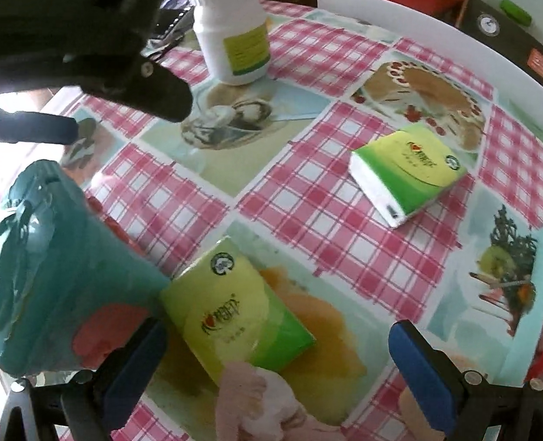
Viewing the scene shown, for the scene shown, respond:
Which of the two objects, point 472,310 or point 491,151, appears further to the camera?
point 491,151

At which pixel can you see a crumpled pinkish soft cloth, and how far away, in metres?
[275,422], 0.073 metres

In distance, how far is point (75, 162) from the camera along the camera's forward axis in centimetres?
19.4

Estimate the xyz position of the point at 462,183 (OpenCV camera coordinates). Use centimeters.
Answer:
(13.4, -2.9, 15.1)

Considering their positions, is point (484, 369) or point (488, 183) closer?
point (484, 369)

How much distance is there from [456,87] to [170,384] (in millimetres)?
336

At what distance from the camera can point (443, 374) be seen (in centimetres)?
6.0

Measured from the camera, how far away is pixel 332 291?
13.0cm

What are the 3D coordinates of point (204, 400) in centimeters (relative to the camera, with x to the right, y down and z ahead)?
(-3.6, 9.2, 11.2)

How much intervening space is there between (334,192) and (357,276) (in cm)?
5.2

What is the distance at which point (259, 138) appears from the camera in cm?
18.1

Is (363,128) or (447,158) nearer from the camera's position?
(447,158)

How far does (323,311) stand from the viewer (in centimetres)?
12.6

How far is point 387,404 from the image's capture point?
0.100 meters

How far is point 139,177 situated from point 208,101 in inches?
3.44

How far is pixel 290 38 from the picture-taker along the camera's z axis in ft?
0.793

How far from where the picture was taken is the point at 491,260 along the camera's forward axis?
0.412 feet

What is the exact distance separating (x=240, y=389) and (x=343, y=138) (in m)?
0.163
